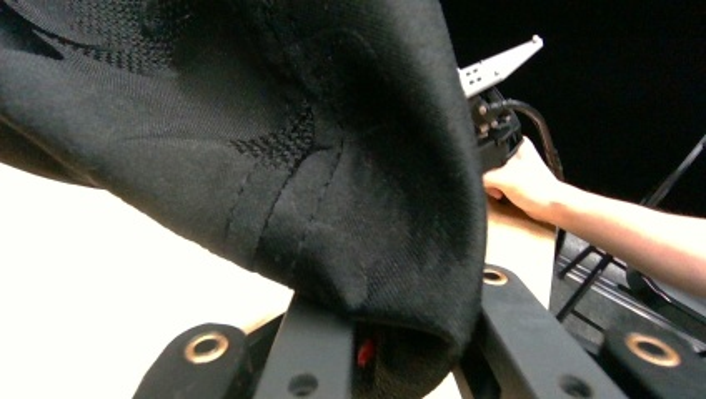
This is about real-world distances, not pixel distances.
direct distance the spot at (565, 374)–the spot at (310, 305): 4 cm
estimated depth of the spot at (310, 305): 7 cm
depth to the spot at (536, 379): 5 cm
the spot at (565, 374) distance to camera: 5 cm
